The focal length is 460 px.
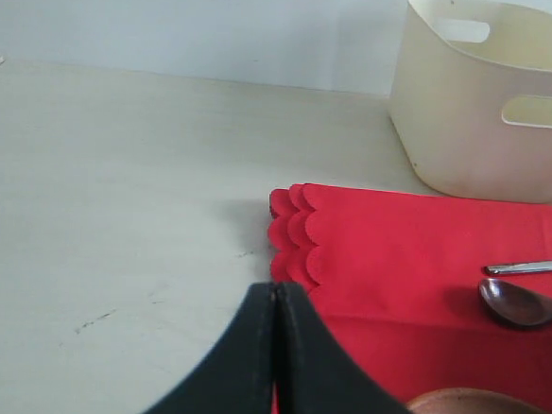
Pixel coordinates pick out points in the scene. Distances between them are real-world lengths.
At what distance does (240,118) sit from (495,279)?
34.1cm

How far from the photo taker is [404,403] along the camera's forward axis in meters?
0.289

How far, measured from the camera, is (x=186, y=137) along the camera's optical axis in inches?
20.85

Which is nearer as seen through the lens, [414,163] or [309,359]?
[309,359]

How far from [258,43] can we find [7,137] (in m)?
0.332

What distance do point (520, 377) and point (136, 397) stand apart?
243 millimetres

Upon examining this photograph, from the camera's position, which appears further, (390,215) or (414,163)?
(414,163)

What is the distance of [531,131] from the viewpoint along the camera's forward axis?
0.410m

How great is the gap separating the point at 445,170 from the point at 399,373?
0.765 ft

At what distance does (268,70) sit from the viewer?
658 millimetres

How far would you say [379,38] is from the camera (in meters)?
0.627

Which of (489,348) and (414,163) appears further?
(414,163)

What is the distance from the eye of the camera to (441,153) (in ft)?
1.523

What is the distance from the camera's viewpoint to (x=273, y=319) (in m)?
0.097

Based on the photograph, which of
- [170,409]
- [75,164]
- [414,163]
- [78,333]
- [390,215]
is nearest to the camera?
[170,409]

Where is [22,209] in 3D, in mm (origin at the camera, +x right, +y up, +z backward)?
(-219, -2, -405)

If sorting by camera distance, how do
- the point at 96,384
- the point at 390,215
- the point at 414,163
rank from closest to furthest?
the point at 96,384 → the point at 390,215 → the point at 414,163

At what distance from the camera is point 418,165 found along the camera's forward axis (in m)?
0.507

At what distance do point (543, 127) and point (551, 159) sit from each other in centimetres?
4.3

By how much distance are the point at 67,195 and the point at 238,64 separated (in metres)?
0.327

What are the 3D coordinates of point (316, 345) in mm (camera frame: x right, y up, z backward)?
(7, -25, -87)

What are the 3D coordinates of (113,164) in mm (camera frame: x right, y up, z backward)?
(-164, 43, -471)

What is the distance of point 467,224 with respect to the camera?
0.414m
